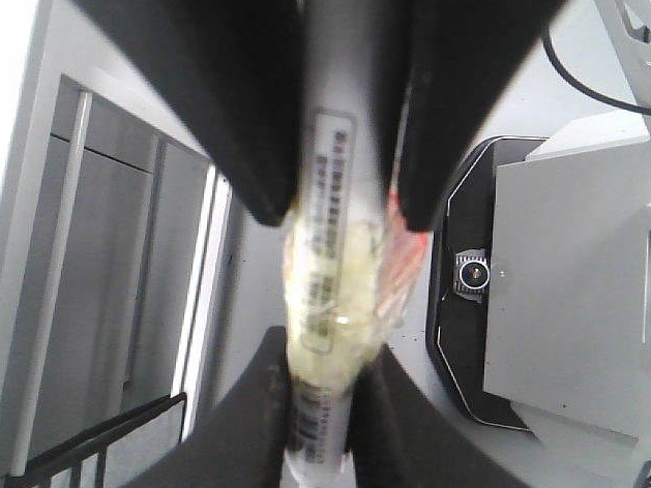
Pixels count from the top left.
### Tell me the distance from the camera to the marker seen at [335, 243].
Approx. 0.078 m.

### How much distance separates the camera from the spot at pixel [227, 187]?
Approx. 0.675 m.

### I'd like to know the distance between the marker seen at [335, 243] and the spot at pixel [227, 187].
Approx. 0.617 m.

